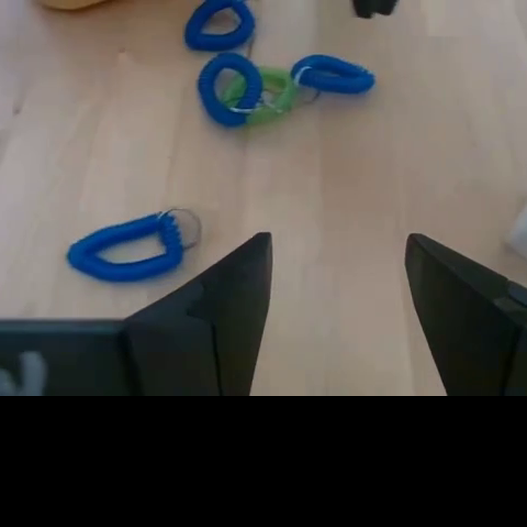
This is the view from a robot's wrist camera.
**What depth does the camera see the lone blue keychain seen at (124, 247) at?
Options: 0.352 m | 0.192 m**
0.192 m

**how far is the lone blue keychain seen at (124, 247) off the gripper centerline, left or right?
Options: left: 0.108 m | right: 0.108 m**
left: 0.108 m

